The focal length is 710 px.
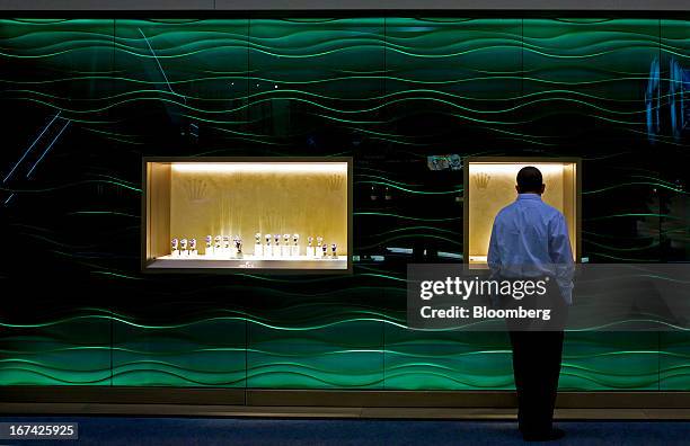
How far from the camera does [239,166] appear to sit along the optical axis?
195 inches

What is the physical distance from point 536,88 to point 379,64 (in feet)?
3.44

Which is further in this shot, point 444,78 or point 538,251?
point 444,78

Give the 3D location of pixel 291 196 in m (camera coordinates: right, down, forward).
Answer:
(-0.37, -0.18, 4.95)

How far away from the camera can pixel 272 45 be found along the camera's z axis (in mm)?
4773

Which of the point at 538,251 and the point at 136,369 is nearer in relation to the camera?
the point at 538,251

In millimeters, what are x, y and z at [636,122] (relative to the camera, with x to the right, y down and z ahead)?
(1922, -665, 4672)

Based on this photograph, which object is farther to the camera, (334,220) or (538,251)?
(334,220)

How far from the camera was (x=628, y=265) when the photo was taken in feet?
15.4

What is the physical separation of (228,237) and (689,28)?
3.41m

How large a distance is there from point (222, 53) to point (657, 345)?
138 inches

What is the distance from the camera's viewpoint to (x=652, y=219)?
184 inches

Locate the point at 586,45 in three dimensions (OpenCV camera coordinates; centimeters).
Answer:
(161, -118, 471)

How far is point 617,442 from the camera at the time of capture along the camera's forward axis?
4.06m

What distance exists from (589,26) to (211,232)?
2929mm

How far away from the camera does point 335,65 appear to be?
4742 mm

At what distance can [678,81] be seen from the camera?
468 centimetres

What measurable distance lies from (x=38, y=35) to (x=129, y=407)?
2.60 metres

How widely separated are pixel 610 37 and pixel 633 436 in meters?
2.55

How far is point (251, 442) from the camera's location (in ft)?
13.5

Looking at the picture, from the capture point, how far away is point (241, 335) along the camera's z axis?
4766 mm
